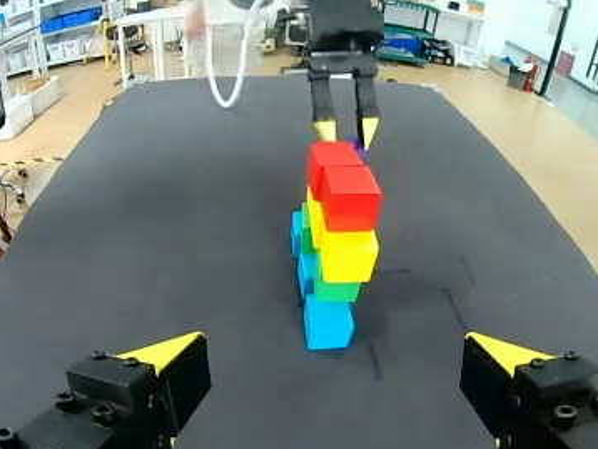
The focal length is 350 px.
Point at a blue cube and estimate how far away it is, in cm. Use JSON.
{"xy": [328, 319], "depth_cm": 23.6}
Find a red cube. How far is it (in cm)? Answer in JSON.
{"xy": [349, 186], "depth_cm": 20.5}
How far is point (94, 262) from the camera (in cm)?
26.9
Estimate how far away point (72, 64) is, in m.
3.136
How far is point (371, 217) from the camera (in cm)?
21.1
